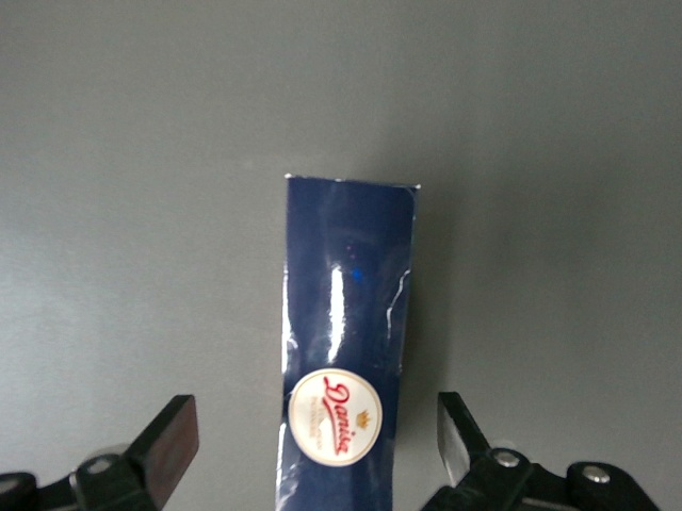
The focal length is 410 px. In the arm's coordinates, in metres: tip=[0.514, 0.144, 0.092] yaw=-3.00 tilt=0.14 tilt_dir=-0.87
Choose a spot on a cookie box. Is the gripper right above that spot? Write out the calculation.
Cookie box: at (346, 352)
Spot straight below the gripper: (313, 393)
Gap right in the image ≈ 0.015 m
Gap up in the image ≈ 0.019 m
Image right, in the arm's axes = (cos(yaw), sin(yaw)) = (cos(-3.00), sin(-3.00)) = (-0.990, -0.141)
Image up, in the arm's axes = (-sin(yaw), cos(yaw)) = (0.141, -0.990)
Move = gap right · image right + gap up · image up = 0.015 · (-0.990, -0.141) + 0.019 · (0.141, -0.990) = (-0.012, -0.021) m
New position = tip + move = (0.514, 0.144) + (-0.012, -0.021) = (0.502, 0.123) m
Distance to move = √((-0.012)² + (-0.021)²) = 0.024 m
Lined up (within 0.02 m)? 0.024 ≥ 0.02, so no
